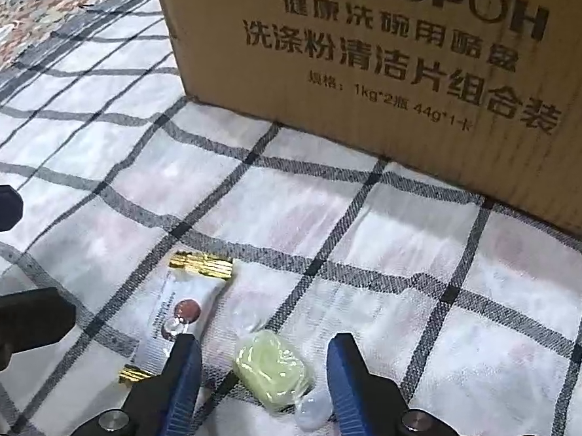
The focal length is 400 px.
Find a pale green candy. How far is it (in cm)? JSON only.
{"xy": [266, 364], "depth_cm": 12.6}
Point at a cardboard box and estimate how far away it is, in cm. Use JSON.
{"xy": [488, 7], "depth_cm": 9.8}
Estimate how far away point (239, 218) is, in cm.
17.2
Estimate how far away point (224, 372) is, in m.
0.13
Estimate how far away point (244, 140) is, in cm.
20.1
